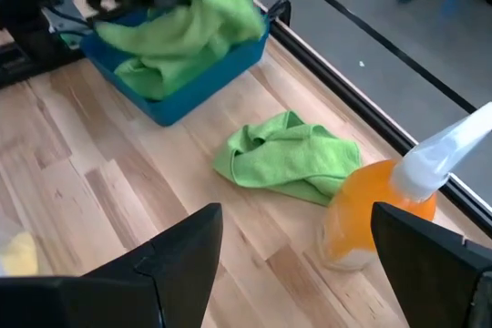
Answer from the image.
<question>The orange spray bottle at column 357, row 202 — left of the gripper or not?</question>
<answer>No</answer>
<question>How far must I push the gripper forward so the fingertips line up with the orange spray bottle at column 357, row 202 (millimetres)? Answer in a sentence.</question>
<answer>The gripper's remaining advance to be level with the orange spray bottle at column 357, row 202 is 130 millimetres.</answer>
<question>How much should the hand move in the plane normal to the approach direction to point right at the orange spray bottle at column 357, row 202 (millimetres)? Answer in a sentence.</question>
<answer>To line the gripper up with the orange spray bottle at column 357, row 202 in its own frame, it should move 61 millimetres right and 63 millimetres down.</answer>
